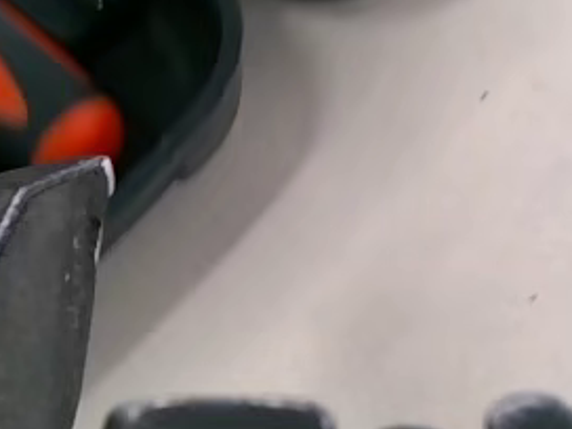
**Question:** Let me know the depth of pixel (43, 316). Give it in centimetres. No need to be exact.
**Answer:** 8

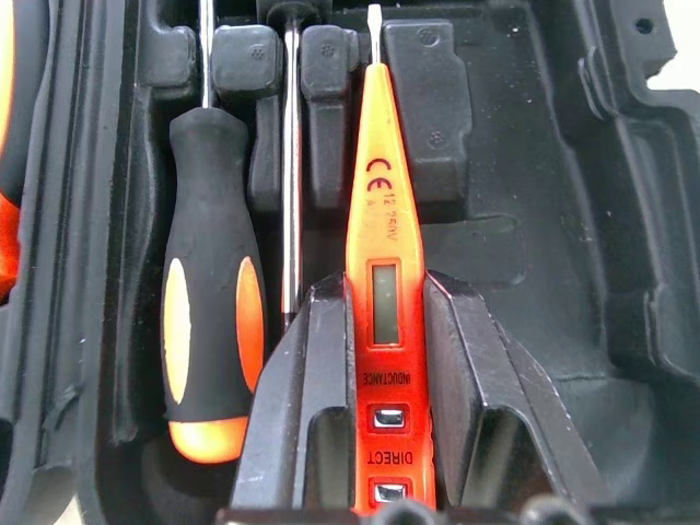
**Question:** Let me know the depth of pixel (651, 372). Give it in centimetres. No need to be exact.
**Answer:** 10

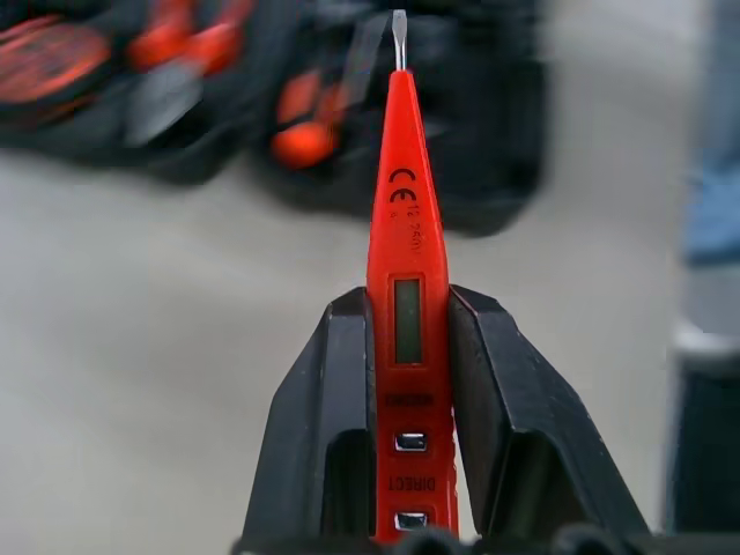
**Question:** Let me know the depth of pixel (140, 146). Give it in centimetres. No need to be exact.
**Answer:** 20

